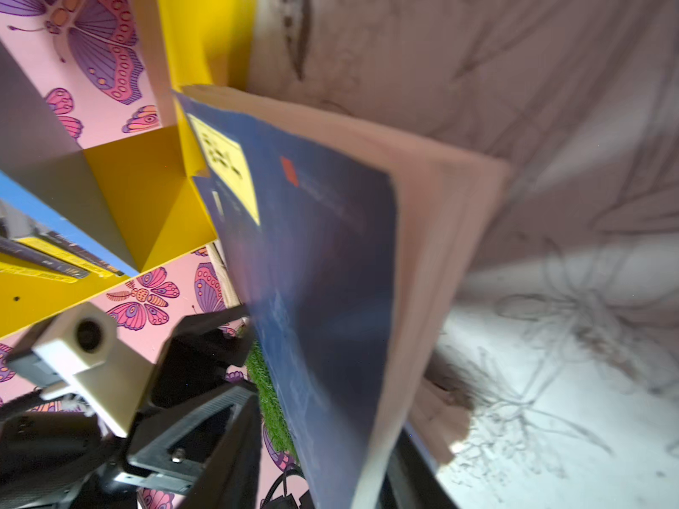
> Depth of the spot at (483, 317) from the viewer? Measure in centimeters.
I'd estimate 10.1 cm.
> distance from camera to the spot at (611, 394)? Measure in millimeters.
The camera is 80 mm from the spot at (611, 394).
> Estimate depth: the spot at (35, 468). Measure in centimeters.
18.1 cm from the camera.
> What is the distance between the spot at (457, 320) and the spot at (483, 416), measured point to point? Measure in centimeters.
It comes to 4.2 cm.
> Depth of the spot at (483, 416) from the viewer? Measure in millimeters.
It's roughly 123 mm from the lens.
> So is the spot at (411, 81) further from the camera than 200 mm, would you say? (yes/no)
No.
